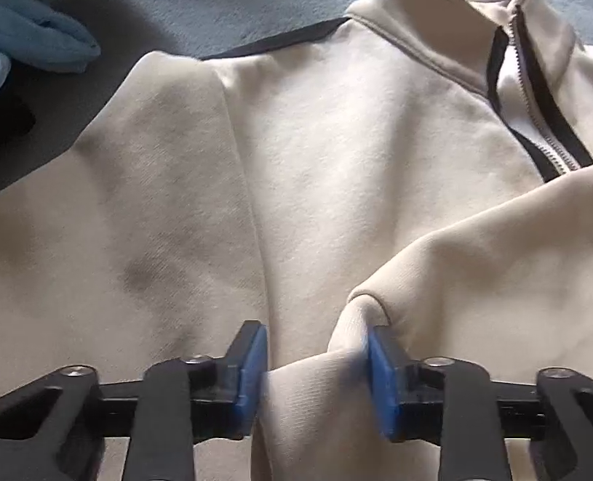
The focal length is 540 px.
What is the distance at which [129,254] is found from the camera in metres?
0.183

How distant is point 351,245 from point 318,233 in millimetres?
13

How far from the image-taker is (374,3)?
28.7cm

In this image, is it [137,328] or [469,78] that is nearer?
[137,328]

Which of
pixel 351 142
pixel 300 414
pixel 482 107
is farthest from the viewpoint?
pixel 482 107

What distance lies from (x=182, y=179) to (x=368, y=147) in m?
0.088

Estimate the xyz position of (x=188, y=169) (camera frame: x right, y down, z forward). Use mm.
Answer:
(-39, -25, 192)

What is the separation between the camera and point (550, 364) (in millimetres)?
201

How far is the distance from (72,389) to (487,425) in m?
0.070

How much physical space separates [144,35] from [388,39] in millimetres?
130

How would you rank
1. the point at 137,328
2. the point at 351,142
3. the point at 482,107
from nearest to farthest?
the point at 137,328 < the point at 351,142 < the point at 482,107

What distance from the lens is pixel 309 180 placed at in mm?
225

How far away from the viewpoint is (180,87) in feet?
0.660

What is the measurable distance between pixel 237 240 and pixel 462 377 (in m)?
0.106

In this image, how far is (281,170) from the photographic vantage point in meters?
0.226

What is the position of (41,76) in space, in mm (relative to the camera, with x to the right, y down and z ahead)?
(-117, -73, 222)

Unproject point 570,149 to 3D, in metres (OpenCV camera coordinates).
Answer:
(0.165, -0.054, 0.298)

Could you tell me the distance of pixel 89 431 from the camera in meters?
0.085

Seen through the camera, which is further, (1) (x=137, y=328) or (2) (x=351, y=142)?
(2) (x=351, y=142)

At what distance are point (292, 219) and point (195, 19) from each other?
0.458 ft

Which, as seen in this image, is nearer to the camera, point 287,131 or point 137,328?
point 137,328

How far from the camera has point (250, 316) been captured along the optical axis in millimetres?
177

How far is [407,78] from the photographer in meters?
0.269
